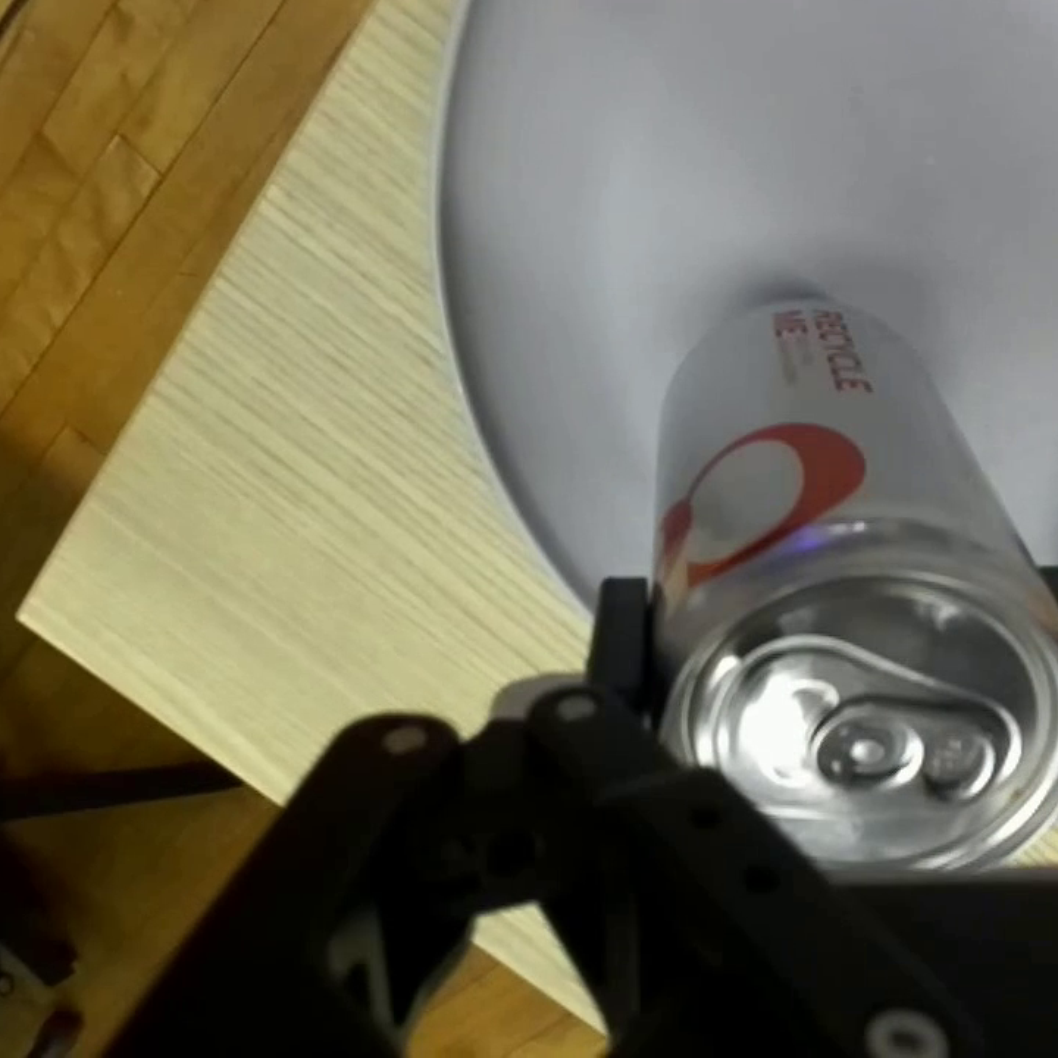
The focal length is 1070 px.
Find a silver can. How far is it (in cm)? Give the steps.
Pixel: (860, 626)
Edge pixels: (662, 596), (1038, 577)
Apparent span = √((1038 − 662)² + (596 − 577)²) = 376 px
Actual span ≈ 4.9 cm
Distance from the camera = focal length × actual span ÷ apparent span = 1070 × 4.9 ÷ 376 = 13.9 cm
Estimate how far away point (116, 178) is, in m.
1.03
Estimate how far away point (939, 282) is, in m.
0.23
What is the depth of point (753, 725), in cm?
14.0
